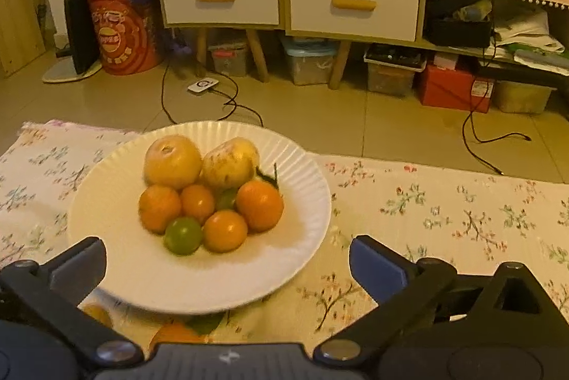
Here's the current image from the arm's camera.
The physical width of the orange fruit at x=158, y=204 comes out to 4 cm.
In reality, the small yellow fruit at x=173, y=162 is 5 cm wide.
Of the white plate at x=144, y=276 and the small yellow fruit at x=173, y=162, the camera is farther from the small yellow fruit.
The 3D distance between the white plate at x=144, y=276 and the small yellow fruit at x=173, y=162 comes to 10 cm.
